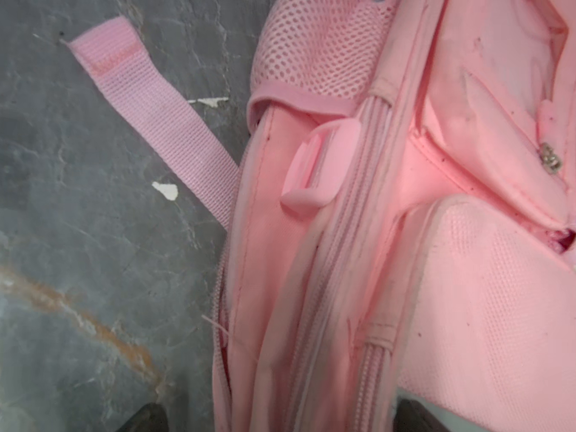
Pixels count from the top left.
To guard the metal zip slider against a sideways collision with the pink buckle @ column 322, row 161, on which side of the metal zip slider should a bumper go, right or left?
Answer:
left
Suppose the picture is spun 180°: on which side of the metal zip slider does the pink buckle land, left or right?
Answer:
right
